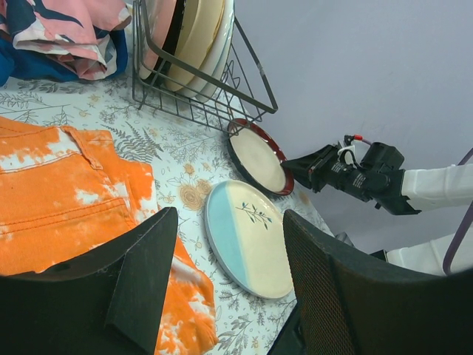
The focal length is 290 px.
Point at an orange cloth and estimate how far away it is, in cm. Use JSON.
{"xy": [71, 194], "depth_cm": 27.2}
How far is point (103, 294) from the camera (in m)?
0.068
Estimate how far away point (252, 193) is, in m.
0.549
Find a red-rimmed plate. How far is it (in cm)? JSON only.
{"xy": [256, 155], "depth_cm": 65.2}
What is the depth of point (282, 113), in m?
0.761
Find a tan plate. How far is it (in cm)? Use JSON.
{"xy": [202, 14], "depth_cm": 43.0}
